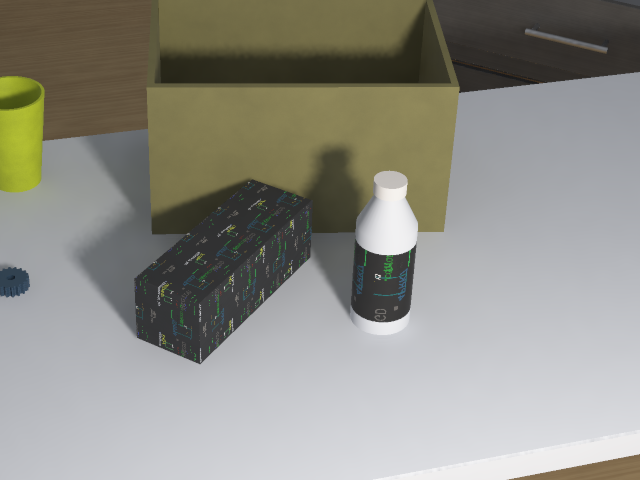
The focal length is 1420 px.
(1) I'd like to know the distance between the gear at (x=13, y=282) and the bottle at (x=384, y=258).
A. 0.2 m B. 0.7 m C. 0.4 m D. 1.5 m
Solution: C.
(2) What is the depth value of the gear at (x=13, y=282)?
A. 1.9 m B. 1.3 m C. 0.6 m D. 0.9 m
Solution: B.
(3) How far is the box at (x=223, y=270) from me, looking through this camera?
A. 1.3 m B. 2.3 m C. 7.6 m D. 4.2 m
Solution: A.
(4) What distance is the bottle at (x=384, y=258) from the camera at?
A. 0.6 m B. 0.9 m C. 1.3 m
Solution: C.
